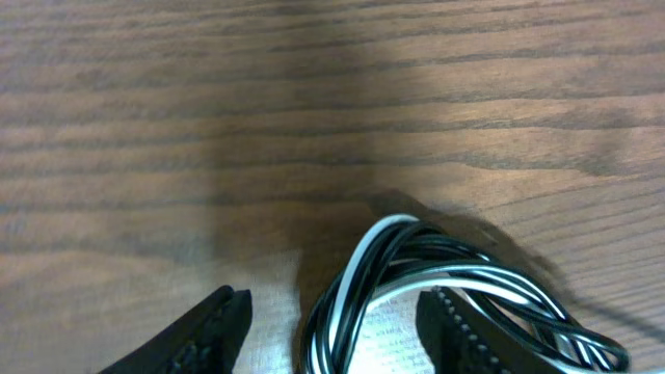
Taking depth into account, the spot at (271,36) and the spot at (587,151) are 14.2 centimeters apart.
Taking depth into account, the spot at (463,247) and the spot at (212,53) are 12.2 centimeters apart.
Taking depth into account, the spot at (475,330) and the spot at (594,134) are 11.9 centimeters apart.
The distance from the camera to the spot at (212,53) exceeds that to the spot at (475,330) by 5.7 centimeters.
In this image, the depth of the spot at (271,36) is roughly 13.4 centimeters.
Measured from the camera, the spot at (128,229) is 12.9 centimeters away.
